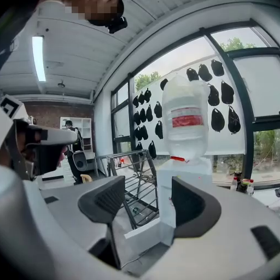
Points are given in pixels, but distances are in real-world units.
Operator: How far from the point at 172,212 is the point at 119,127?
Robot: ~1.96 m.
Operator: How far from the point at 148,148 is the point at 161,160?
Robot: ~0.31 m.
Operator: How far from the point at 169,71 is the point at 87,121?
Robot: ~2.73 m.
Operator: Tell me if the point at 161,160 is beyond 2 m from the camera. Return a boolean.
Robot: False
